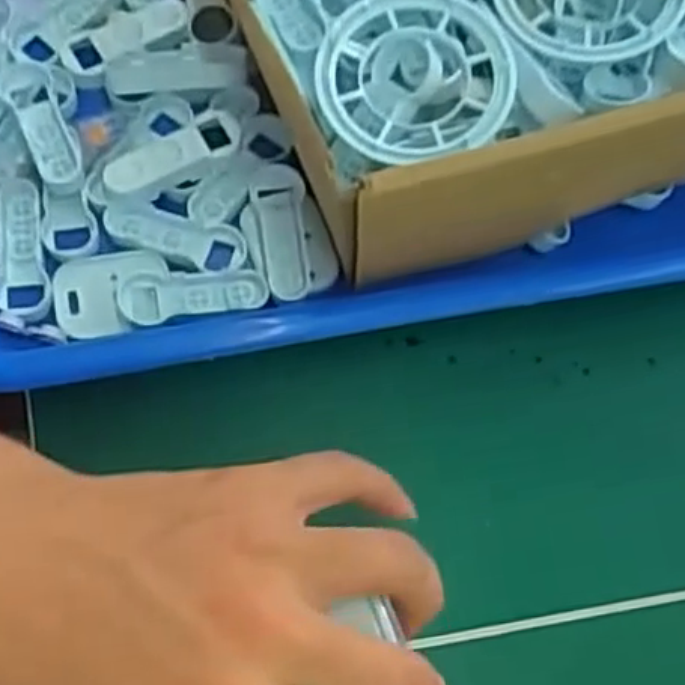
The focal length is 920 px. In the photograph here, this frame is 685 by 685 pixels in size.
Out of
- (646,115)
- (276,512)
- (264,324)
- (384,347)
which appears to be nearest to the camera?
(276,512)

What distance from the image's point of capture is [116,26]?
0.35 m

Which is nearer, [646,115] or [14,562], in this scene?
[14,562]

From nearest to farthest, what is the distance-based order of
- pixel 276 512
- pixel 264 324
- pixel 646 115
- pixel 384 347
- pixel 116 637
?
pixel 116 637 → pixel 276 512 → pixel 646 115 → pixel 264 324 → pixel 384 347

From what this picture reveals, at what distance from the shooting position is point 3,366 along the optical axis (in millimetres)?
283

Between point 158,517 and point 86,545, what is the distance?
19 millimetres

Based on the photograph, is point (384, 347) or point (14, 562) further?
point (384, 347)

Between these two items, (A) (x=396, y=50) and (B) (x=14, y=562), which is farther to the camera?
(A) (x=396, y=50)

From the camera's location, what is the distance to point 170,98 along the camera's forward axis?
1.108 ft

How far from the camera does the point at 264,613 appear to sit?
21.2 cm

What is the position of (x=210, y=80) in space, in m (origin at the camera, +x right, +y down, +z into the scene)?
(-0.048, -0.092, 0.334)

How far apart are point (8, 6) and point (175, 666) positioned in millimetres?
260

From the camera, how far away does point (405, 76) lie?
287 mm

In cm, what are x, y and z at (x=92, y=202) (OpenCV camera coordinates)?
(-8.8, -4.9, 32.4)

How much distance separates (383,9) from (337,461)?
0.14 meters

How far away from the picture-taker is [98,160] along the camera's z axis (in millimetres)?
324

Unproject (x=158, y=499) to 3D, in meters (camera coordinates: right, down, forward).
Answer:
(-0.046, 0.040, 0.226)

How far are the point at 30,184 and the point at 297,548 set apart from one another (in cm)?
17.4

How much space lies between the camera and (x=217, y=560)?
0.708ft

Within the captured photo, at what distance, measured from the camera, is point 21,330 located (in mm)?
305

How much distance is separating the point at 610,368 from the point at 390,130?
12.2 centimetres

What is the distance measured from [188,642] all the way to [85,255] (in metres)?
0.16

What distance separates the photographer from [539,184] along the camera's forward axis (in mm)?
277
